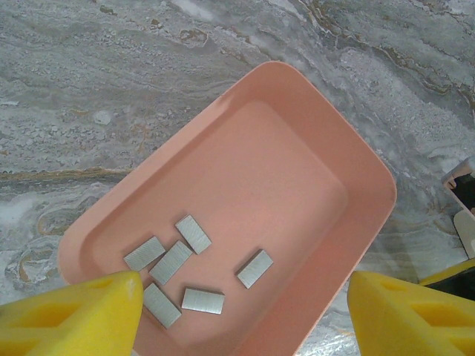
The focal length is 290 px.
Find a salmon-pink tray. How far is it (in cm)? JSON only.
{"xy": [326, 133], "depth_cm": 21.4}
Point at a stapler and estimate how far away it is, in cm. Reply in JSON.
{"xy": [461, 196], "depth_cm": 17.3}
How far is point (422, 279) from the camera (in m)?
0.243
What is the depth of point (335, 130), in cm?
20.6
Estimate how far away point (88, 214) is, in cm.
14.6
